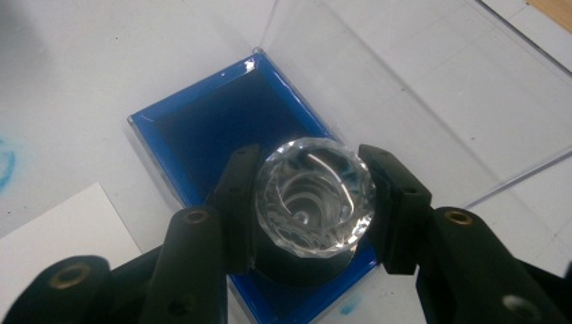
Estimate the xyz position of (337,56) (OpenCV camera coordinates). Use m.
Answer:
(0.036, -0.073, 0.203)

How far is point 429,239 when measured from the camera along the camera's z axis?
70 mm

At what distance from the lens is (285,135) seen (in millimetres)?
159

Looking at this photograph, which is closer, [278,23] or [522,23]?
[278,23]

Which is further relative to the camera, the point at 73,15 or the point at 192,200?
the point at 73,15

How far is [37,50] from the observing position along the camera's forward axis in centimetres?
18.4

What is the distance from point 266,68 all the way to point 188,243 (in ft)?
0.432

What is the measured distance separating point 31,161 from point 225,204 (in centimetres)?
14.5

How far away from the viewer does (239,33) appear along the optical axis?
0.203 metres

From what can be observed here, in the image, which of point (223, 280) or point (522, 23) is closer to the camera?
point (223, 280)

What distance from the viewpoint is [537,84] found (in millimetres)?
208

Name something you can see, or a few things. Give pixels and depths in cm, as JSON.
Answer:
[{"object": "stamp", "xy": [313, 199], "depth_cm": 9.0}]

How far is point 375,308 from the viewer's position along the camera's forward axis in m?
0.143

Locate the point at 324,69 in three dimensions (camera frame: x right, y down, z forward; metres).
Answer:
(0.026, -0.062, 0.197)

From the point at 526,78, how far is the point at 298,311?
0.738 ft

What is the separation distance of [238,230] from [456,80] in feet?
0.646

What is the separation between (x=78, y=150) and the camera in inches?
6.34

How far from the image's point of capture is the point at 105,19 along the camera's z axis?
0.648 feet
